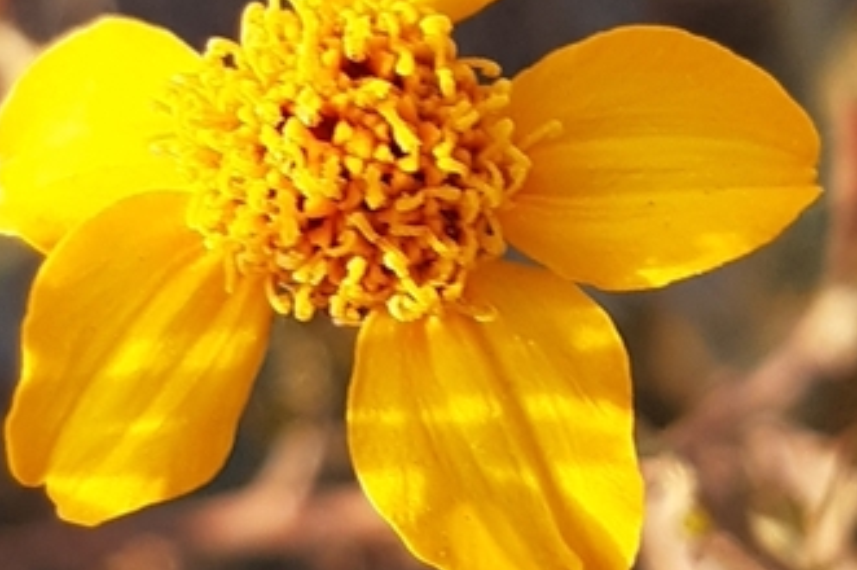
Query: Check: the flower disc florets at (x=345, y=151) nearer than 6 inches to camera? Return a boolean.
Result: True
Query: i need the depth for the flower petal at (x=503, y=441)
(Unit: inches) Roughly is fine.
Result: That's 4 inches.
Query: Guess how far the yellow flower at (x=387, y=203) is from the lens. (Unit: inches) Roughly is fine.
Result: Estimated at 4 inches.
